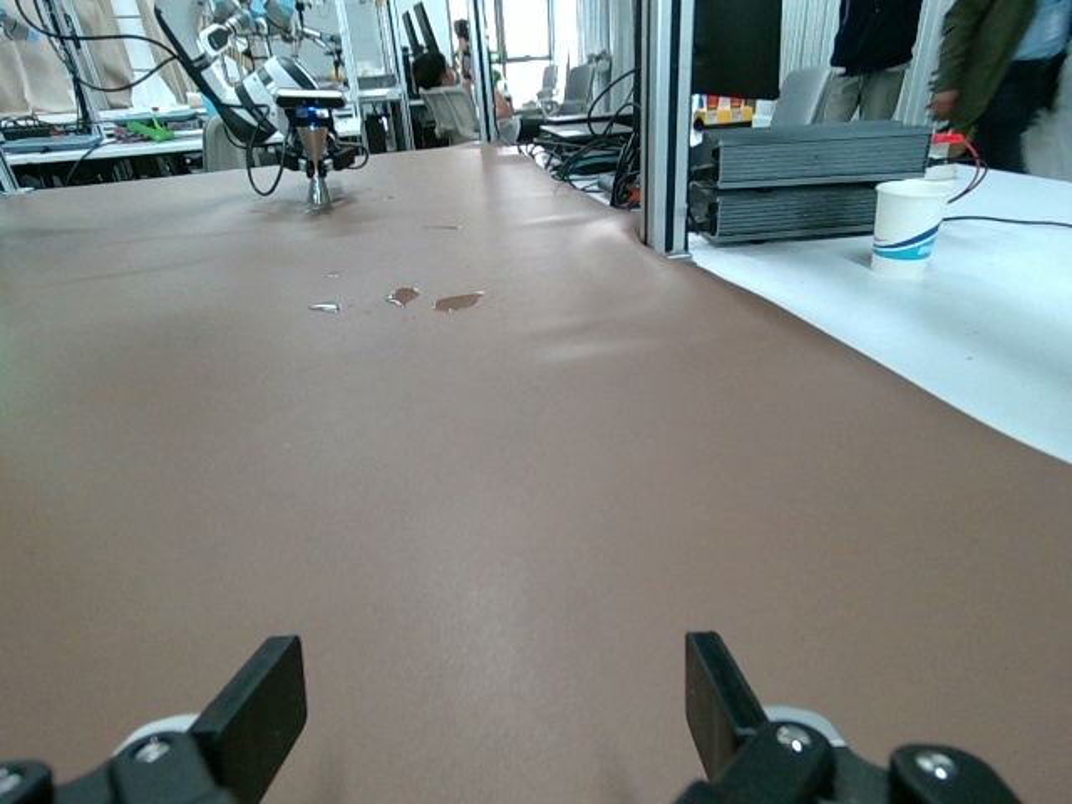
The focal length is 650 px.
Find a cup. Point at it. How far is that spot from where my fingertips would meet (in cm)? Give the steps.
Where the fingertips would meet: at (497, 640), depth ≈ 16.4 cm
Cup: at (910, 210), depth ≈ 63.7 cm
Forward = object depth − fingertip depth = 63.7 − 16.4 = 47.3 cm
Right of the fingertips ≈ 37.8 cm
Down from the fingertips ≈ -25.3 cm
Straight-line distance = √(forward² + right² + down²) = √(47.3² + 37.8² + (-25.3)²) = 65.6 cm
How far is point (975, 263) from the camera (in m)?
0.689
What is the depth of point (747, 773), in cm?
9.4
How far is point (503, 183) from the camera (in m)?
1.204
